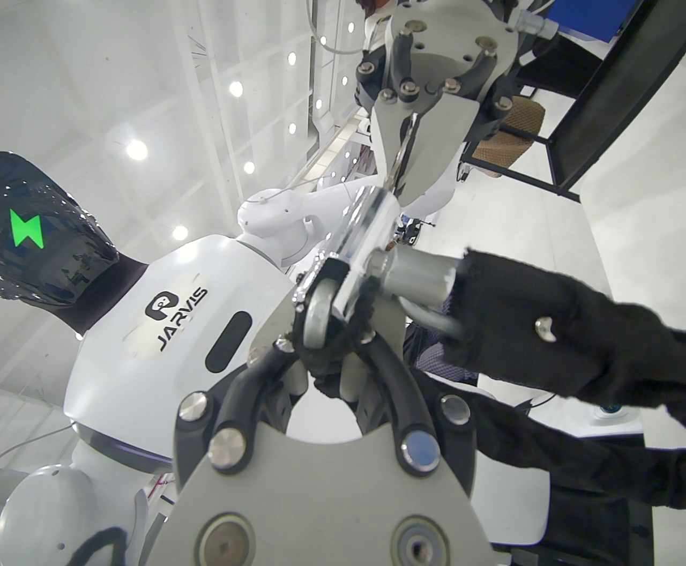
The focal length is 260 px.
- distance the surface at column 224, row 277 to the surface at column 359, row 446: 0.3 m.
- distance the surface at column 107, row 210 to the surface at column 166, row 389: 4.2 m.
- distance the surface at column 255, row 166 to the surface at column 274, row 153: 0.7 m.
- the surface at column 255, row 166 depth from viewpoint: 5.5 m.
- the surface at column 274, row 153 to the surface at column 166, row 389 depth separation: 5.6 m.
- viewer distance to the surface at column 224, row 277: 0.3 m.
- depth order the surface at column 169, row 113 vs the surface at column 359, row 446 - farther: The surface at column 169, row 113.
